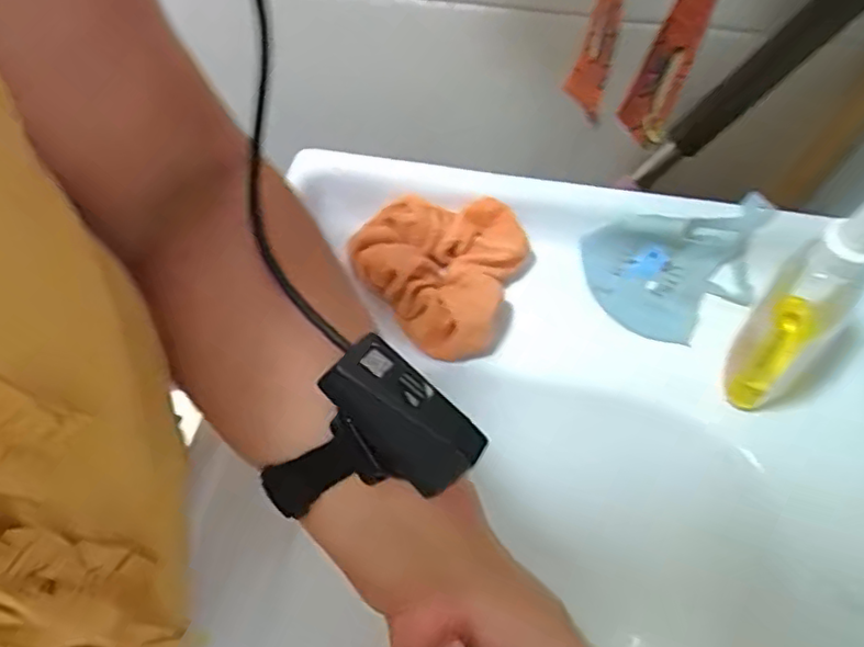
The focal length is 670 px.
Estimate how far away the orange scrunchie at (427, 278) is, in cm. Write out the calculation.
Opposite edges: (347, 259), (532, 259)
Physical size ≈ 12.8 cm
Apparent size = 532 - 347 = 185 px
Distance from the camera = focal length * physical size / apparent size = 670 * 12.8 / 185 = 46.4 cm
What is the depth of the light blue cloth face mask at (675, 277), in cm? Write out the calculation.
Opposite edges: (589, 289), (773, 209)
Physical size ≈ 14.0 cm
Apparent size = sqrt((773 - 589)^2 + (289 - 209)^2) = 201 px
Distance from the camera = focal length * physical size / apparent size = 670 * 14.0 / 201 = 46.7 cm
